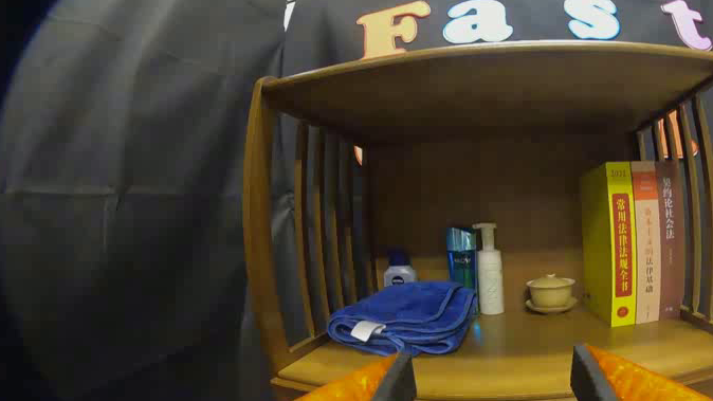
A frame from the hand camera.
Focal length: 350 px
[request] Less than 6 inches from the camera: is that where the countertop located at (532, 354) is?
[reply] No
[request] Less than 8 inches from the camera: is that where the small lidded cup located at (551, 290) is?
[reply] No
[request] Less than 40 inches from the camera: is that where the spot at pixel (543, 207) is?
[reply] Yes
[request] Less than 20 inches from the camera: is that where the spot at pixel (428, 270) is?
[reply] No
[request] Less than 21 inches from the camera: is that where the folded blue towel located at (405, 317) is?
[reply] Yes
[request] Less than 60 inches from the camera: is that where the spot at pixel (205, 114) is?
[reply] Yes
